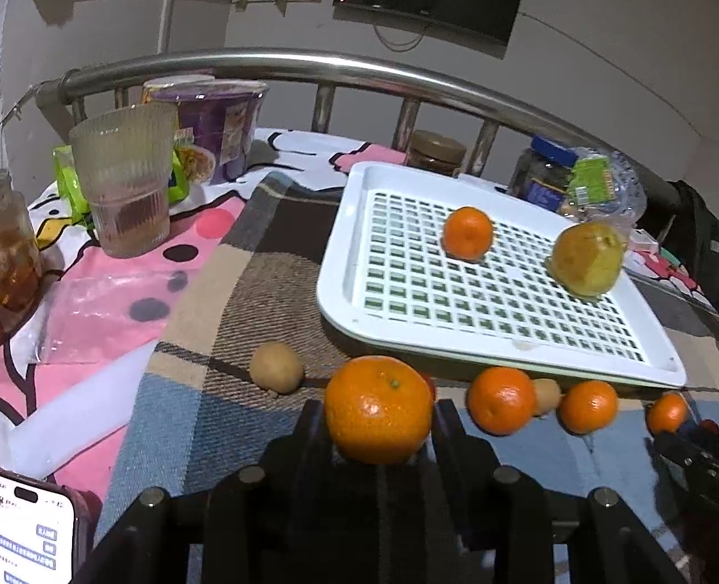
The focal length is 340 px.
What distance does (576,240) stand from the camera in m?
0.261

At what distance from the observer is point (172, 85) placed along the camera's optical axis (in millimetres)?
308

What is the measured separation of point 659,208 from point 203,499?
94.8 centimetres

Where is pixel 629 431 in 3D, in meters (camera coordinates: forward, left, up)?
(0.181, -0.201, -0.100)

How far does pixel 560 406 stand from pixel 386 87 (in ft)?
1.685

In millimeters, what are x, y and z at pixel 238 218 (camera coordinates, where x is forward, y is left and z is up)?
(278, 104, 64)

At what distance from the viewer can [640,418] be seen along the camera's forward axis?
19.2cm

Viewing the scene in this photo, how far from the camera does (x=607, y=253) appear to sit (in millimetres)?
240

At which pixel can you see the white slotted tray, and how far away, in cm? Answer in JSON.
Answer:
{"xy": [350, 249], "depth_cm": 22.0}

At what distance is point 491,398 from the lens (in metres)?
0.161

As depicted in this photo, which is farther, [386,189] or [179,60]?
[179,60]

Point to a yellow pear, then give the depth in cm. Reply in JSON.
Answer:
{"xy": [587, 259], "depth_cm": 25.1}

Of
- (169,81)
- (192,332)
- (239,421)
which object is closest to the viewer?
(239,421)

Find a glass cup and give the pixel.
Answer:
[123, 182]

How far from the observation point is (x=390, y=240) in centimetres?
28.3

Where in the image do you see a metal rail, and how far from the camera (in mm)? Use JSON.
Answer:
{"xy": [327, 67], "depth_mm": 468}

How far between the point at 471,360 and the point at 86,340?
22.7 centimetres

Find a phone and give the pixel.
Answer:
(25,545)

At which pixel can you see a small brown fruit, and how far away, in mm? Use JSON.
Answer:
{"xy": [277, 368], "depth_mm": 160}

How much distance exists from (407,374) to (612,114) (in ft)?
6.396

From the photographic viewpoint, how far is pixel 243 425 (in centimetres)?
15.0

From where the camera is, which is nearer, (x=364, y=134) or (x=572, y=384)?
(x=572, y=384)

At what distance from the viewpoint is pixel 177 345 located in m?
0.166
